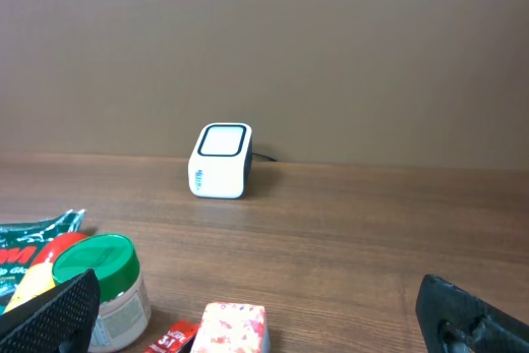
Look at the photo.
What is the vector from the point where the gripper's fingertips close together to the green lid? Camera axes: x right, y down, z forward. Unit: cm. (-13.2, 3.7, 18.6)
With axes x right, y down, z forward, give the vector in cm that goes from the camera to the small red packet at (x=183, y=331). (-6.6, 14.3, 28.9)
